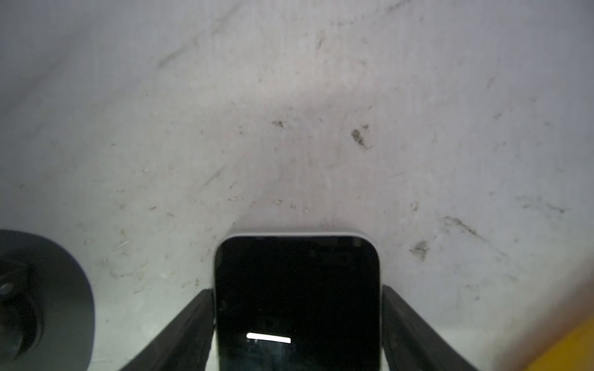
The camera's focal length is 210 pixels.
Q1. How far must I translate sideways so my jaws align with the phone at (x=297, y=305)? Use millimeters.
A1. Right: 1mm

